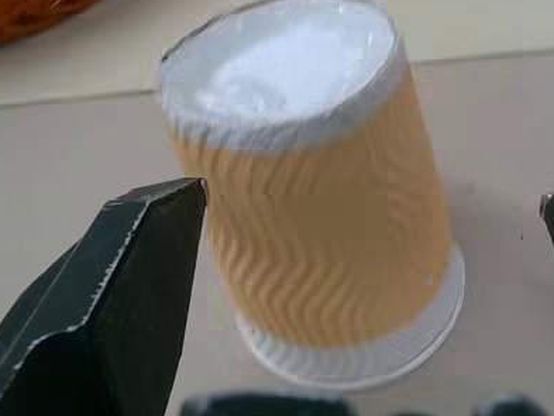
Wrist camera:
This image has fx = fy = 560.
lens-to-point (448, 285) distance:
16.2 cm.
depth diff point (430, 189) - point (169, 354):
6.4 cm.
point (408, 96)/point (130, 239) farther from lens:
Point (408, 96).
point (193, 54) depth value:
14.2 cm.
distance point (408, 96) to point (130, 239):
8.3 cm.
